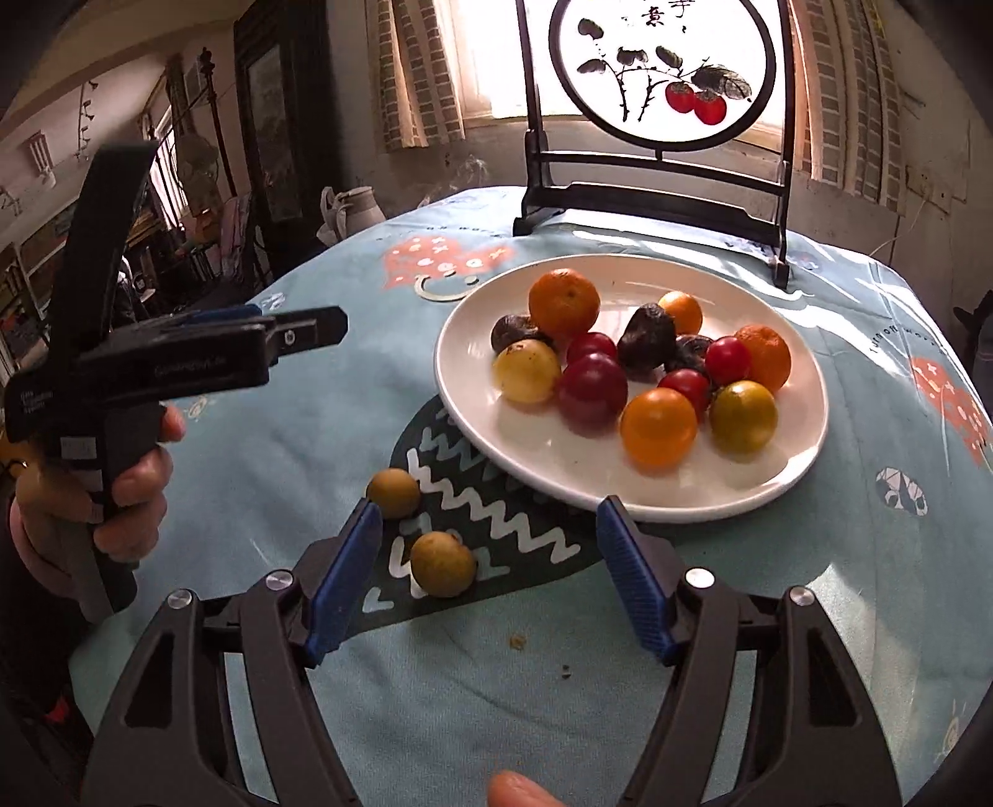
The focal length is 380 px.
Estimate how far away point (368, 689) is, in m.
0.119
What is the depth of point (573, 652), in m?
0.127
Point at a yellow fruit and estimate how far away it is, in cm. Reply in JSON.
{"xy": [442, 567], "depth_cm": 14.2}
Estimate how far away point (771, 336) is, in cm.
18.9
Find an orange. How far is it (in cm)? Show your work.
Position in the image: (563, 301)
Endpoints: (548, 272), (578, 335)
Size in pixels = √((578 − 548)² + (335 − 272)²) = 70 px
True size ≈ 4.2 cm
Distance = focal length × true size ÷ size in pixels = 380 × 4.2 ÷ 70 = 22.8 cm
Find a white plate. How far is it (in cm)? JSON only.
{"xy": [535, 449], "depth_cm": 19.9}
